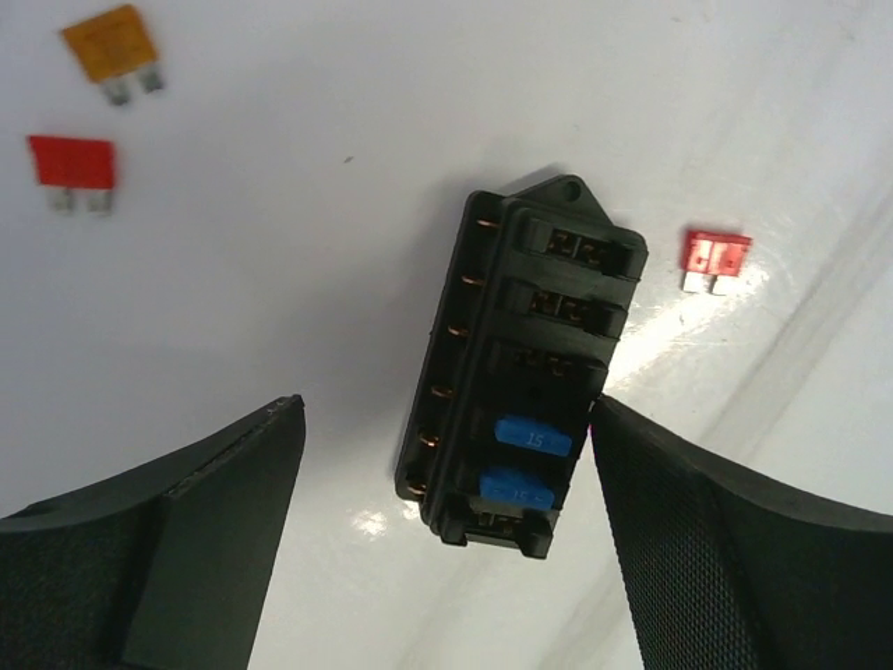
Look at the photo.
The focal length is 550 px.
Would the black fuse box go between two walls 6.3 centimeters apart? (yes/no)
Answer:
yes
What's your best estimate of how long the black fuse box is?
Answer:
10.2 centimeters
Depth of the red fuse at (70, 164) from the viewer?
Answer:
13.9 centimeters
